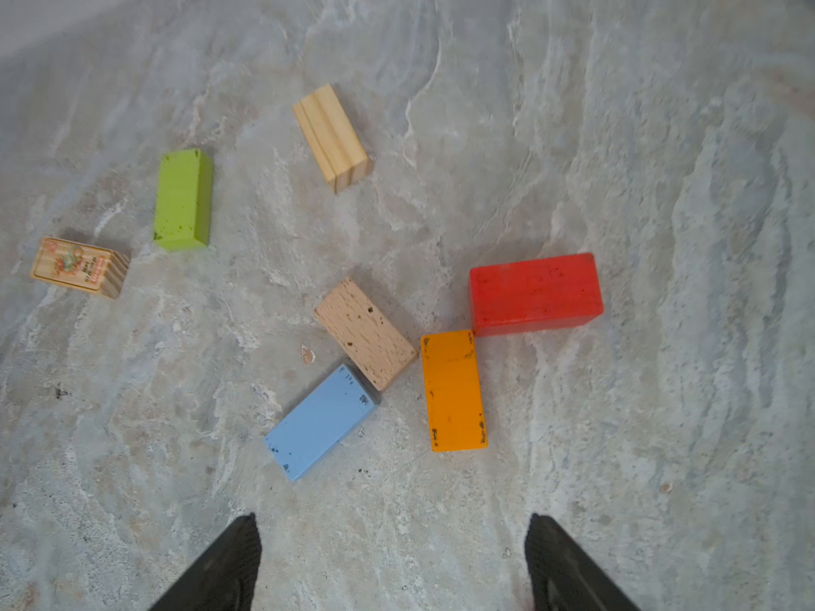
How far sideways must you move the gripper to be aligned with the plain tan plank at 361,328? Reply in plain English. 1.5 cm to the left, approximately.
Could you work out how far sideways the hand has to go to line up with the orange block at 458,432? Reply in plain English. Around 3.7 cm to the right.
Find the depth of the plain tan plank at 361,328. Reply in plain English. Approximately 20.7 cm.
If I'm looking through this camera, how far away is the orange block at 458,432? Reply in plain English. I'd estimate 18.8 cm.
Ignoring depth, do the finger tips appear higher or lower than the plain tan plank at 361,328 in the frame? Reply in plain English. The finger tips are lower in the frame.
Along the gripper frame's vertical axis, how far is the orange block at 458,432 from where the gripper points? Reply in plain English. It's 4.1 cm down in the gripper's frame.
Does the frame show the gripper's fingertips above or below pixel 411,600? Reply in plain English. The gripper's fingertips appear above pixel 411,600 in the frame.
